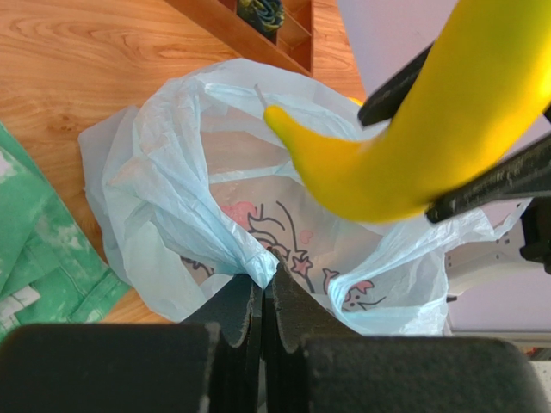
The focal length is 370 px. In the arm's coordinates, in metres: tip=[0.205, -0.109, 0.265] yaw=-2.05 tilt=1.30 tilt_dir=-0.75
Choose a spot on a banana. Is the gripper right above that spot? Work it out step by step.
Banana: at (511, 47)
Spot straight below the gripper: (69, 292)
Offset right in the picture: about -0.012 m (measured parallel to the ground, though from here the point appears right of the landing spot)
Offset up in the picture: about 0.036 m
Picture right, in the arm's axes = (cos(yaw), sin(yaw)) = (cos(-2.05), sin(-2.05)) = (-0.461, -0.887)
Picture up, in the arm's axes = (-sin(yaw), cos(yaw)) = (0.887, -0.461)
Move = offset right * picture right + offset up * picture up = -0.012 * (-0.461, -0.887) + 0.036 * (0.887, -0.461) = (0.037, -0.006) m
Target = tip + move = (0.205, -0.109) + (0.037, -0.006) = (0.242, -0.115) m
Distance to move = sqrt(0.037^2 + (-0.006)^2) = 0.037 m
Lined up (within 0.02 m)? 0.037 >= 0.02, so no
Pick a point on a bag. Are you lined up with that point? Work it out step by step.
Bag: at (201, 200)
Spot straight below the gripper: (69, 292)
Offset right in the picture: about -0.039 m (measured parallel to the ground, though from here the point appears right of the landing spot)
Offset up in the picture: about 0.011 m
Picture right, in the arm's axes = (cos(yaw), sin(yaw)) = (cos(-2.05), sin(-2.05)) = (-0.461, -0.887)
Picture up, in the arm's axes = (-sin(yaw), cos(yaw)) = (0.887, -0.461)
Move = offset right * picture right + offset up * picture up = -0.039 * (-0.461, -0.887) + 0.011 * (0.887, -0.461) = (0.028, 0.030) m
Target = tip + move = (0.205, -0.109) + (0.028, 0.030) = (0.233, -0.079) m
Distance to move = sqrt(0.028^2 + 0.030^2) = 0.041 m
Lined up (within 0.02 m)? 0.041 >= 0.02, so no
